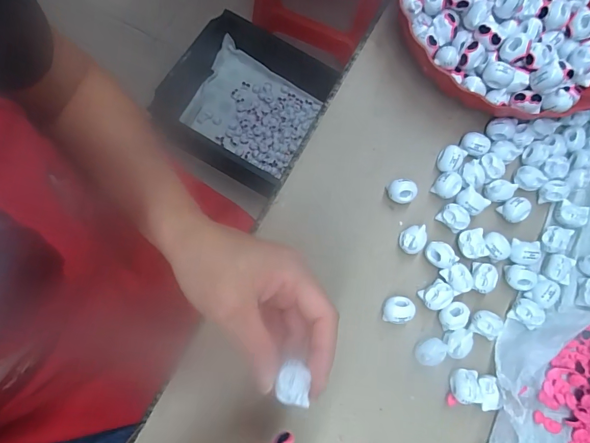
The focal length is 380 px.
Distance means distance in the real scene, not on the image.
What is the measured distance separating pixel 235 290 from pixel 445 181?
224mm

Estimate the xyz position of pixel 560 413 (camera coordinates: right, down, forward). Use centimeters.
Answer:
(21.6, 15.5, 30.7)

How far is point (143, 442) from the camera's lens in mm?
295

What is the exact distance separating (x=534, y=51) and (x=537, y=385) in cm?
28.7

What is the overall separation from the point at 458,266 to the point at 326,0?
1402 mm

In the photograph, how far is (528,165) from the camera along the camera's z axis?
0.36 metres

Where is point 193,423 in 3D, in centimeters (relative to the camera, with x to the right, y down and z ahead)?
(-8.0, 15.9, 30.4)

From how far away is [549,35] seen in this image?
1.188 ft

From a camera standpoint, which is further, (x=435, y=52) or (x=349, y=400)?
(x=435, y=52)

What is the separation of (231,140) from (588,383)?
37.75 inches

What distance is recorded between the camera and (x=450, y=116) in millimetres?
371

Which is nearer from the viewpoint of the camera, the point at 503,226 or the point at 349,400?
the point at 349,400

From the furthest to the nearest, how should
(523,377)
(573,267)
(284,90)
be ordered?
(284,90), (573,267), (523,377)

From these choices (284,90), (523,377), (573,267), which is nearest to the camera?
(523,377)

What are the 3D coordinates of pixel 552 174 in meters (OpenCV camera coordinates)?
(0.243, -0.044, 0.357)

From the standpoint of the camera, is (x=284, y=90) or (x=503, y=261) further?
(x=284, y=90)

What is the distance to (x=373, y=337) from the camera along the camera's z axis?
32.7 centimetres

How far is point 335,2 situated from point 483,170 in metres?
1.31

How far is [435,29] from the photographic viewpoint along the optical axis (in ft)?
1.15

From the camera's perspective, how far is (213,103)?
1118 mm

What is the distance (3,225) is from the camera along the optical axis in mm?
210

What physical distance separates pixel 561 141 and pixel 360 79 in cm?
20.3

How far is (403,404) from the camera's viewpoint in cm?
31.4
